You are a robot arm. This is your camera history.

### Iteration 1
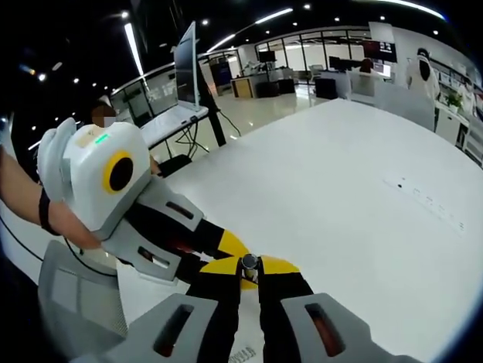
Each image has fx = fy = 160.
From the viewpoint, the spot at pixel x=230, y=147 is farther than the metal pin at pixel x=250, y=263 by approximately 16 inches.
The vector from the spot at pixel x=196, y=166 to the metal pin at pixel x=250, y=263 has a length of 16 inches.

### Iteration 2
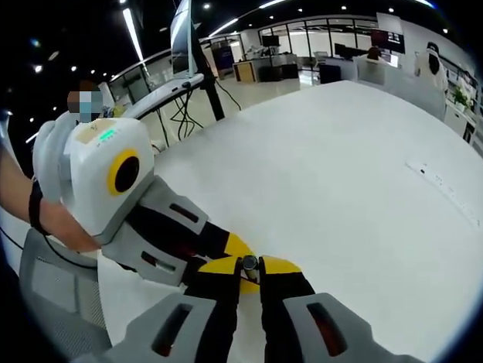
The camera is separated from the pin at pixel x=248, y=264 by 4 inches.
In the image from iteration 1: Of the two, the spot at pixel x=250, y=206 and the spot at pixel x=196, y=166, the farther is the spot at pixel x=196, y=166.
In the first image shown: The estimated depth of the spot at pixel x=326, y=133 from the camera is 18 inches.
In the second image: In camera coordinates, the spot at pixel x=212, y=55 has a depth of 172 inches.
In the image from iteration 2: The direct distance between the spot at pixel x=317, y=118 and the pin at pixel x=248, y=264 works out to 15 inches.
